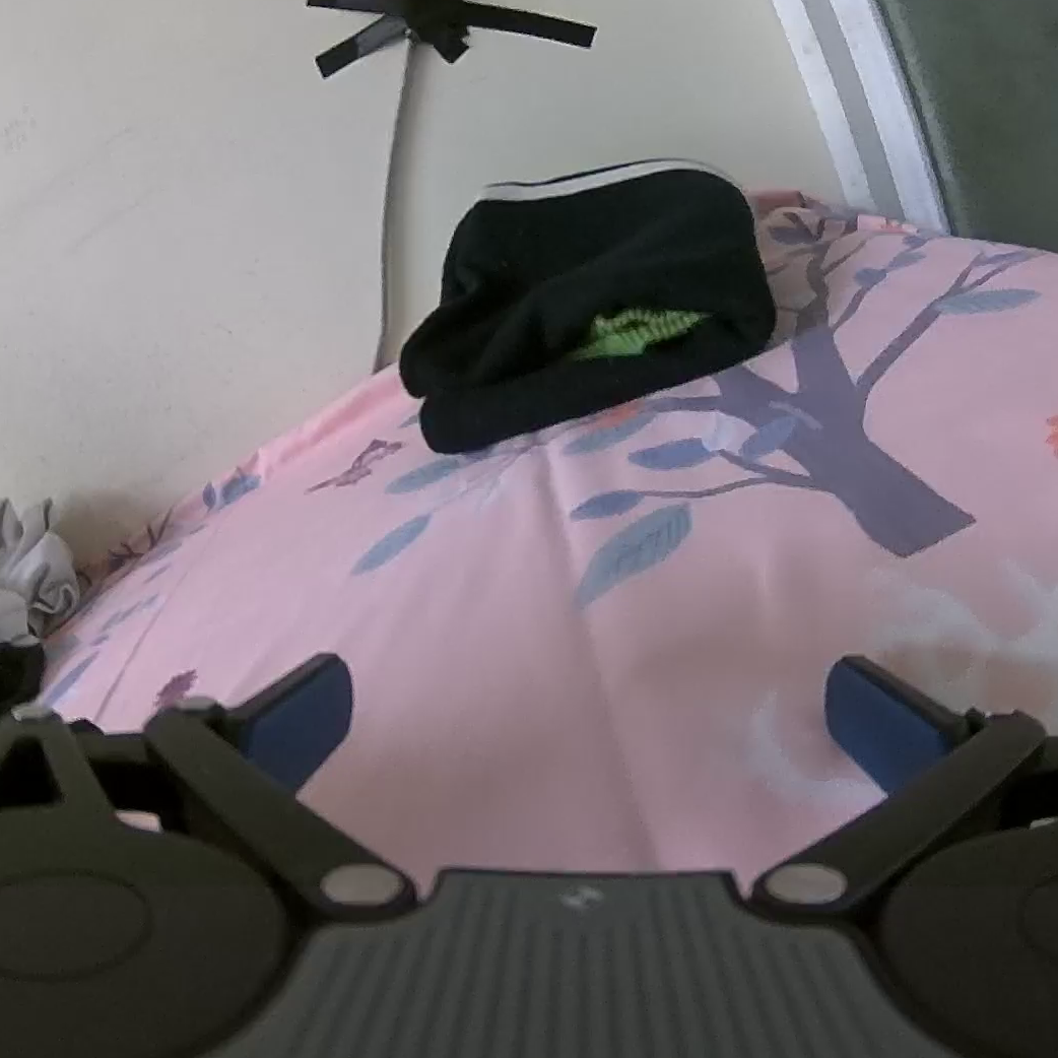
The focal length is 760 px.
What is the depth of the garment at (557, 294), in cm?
38.6
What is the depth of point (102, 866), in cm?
5.0
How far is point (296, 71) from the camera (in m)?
0.452
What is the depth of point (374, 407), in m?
0.537
